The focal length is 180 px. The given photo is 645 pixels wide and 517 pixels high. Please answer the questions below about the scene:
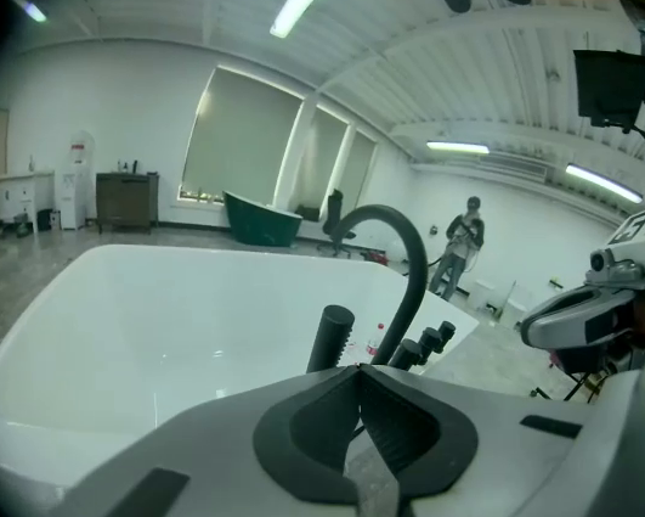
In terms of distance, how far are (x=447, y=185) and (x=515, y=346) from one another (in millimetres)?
3691

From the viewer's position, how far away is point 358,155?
11.988 ft

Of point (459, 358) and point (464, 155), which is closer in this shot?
point (459, 358)

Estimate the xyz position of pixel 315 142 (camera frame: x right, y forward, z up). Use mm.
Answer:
(-190, 3226, 2175)

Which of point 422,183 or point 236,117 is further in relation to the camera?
point 422,183

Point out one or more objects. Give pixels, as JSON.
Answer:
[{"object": "person", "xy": [459, 245]}]

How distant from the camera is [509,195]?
8.127ft

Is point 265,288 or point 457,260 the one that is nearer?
point 265,288

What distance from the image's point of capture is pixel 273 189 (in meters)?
3.324

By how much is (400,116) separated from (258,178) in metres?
2.846

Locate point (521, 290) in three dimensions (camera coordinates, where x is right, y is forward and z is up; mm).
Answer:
(3578, 2152, -520)

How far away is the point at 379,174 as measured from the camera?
3.999 metres

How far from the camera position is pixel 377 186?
13.407 feet

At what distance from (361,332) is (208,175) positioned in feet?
10.511

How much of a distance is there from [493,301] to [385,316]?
3454 mm

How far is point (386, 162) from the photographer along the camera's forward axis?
3942mm

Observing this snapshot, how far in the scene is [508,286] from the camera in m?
2.465

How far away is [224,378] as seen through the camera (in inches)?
24.59
